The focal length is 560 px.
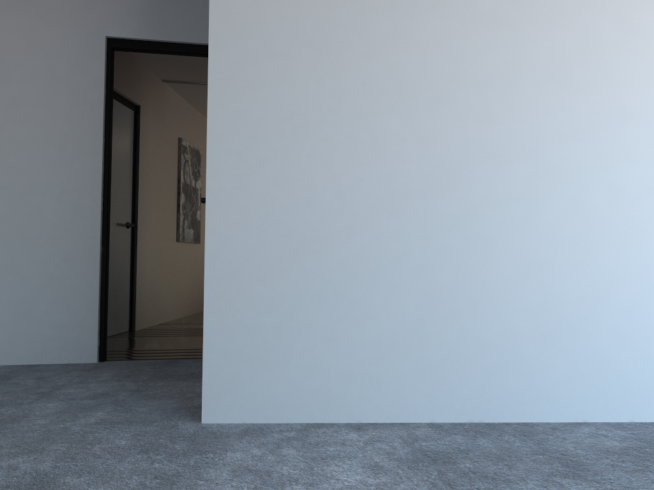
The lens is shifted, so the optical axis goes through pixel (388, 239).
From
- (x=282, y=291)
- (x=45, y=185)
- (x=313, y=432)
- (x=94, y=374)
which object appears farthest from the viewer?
(x=45, y=185)

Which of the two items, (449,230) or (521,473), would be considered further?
(449,230)

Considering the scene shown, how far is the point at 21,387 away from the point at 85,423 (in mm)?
910

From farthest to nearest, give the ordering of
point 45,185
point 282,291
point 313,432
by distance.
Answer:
point 45,185, point 282,291, point 313,432

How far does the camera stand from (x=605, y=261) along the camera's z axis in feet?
7.58

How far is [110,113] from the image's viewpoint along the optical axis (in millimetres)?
3649

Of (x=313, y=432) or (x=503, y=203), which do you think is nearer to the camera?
(x=313, y=432)

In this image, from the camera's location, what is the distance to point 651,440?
205 cm

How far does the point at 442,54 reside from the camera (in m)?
2.32

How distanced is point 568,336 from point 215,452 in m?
1.41

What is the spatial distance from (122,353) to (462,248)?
280cm

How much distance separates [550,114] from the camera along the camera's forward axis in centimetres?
233

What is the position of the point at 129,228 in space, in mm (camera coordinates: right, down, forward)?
(-2366, -98, 5124)

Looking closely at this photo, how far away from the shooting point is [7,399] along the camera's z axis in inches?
102

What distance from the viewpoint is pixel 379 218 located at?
7.51ft

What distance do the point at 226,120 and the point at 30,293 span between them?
2127 millimetres

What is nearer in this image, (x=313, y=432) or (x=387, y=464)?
(x=387, y=464)

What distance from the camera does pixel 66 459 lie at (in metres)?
1.82

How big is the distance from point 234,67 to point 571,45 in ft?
4.58

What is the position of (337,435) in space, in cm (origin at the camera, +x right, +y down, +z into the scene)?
(-19, 73, 209)

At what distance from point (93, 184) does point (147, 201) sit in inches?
75.0

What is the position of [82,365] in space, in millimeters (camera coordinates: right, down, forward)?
(-1885, 774, 3451)

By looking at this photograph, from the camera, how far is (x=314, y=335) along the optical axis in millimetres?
2261
